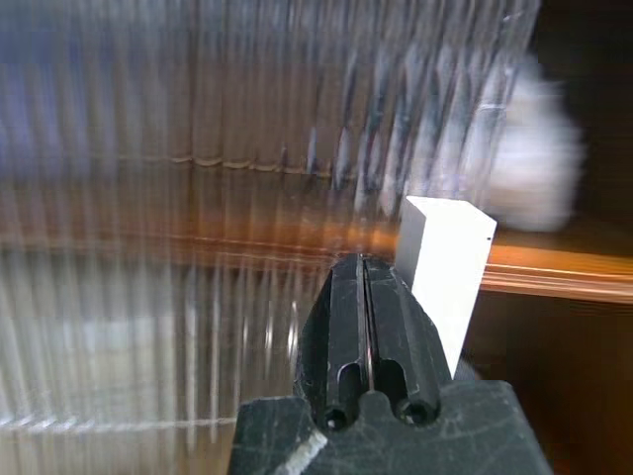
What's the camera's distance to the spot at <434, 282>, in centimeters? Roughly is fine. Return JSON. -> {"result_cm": 11}
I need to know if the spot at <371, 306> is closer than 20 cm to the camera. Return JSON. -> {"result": true}
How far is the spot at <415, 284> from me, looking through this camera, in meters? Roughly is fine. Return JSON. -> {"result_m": 0.10}
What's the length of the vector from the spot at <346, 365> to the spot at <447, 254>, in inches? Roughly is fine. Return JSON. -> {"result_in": 2}
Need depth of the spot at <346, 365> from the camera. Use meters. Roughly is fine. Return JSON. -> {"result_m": 0.07}
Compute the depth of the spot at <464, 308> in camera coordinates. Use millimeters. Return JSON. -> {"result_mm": 99}
